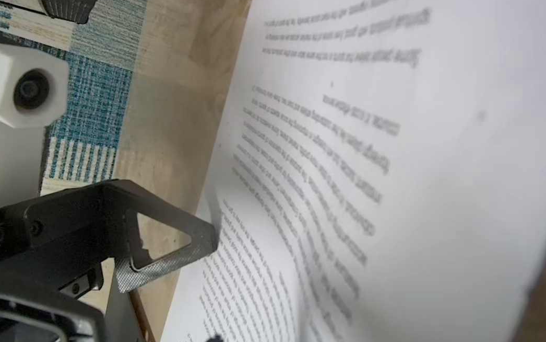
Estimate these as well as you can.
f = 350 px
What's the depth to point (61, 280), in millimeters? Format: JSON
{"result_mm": 202}
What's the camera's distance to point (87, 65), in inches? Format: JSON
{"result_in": 25.1}
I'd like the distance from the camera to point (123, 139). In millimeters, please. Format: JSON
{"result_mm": 587}
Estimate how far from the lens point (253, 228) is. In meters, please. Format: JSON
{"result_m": 0.171}
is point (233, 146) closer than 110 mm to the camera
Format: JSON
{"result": false}
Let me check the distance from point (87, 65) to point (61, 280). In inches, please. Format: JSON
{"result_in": 21.2}
